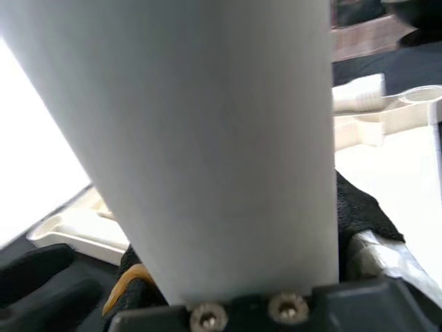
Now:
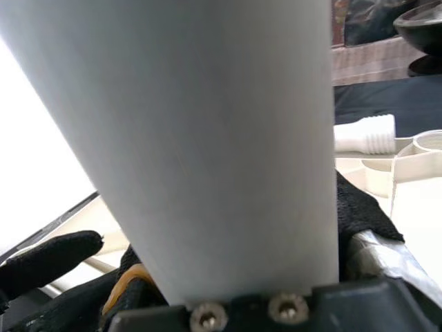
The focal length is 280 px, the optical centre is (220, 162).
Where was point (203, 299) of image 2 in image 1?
on the gripper
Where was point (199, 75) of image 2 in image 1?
out of view
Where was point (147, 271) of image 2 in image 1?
on the gripper
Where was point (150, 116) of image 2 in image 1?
out of view
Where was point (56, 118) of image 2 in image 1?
on the gripper
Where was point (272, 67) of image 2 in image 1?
out of view
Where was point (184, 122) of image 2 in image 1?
out of view
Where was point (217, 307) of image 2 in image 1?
on the gripper
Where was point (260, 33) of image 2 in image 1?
out of view
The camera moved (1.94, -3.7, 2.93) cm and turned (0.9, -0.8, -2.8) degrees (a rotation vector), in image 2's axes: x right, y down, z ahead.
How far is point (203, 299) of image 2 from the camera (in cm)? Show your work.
In image 1: it moves with the camera, so can't triangulate
Depth by eye ≈ 6.8 cm
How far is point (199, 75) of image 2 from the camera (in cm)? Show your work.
In image 1: out of view, so can't triangulate
Depth by eye ≈ 4.0 cm
